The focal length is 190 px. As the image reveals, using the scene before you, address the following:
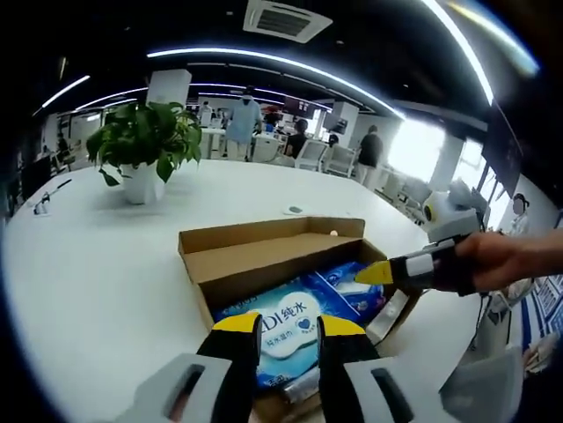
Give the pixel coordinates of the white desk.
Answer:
(97, 264)

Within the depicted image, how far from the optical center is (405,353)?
215mm

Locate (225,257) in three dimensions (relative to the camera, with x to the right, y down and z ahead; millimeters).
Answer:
(-93, 41, 255)

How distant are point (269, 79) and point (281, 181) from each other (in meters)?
5.307

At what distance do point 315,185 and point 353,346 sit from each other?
2.803ft

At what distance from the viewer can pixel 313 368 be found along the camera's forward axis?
16.7 cm

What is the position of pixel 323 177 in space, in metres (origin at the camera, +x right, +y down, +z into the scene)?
(0.198, -0.309, 1.063)

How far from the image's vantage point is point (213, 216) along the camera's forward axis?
440 mm

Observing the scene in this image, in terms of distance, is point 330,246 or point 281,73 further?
point 281,73

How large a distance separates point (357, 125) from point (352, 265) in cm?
622.5

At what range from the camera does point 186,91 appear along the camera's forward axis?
3.442 metres

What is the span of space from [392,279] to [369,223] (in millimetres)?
494

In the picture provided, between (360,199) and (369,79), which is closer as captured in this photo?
(360,199)

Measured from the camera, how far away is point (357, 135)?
5.079m

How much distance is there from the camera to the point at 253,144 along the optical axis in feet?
9.003

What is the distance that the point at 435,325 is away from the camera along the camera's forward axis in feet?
0.886

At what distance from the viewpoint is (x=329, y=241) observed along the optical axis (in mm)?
322

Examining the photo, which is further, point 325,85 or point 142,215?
point 325,85
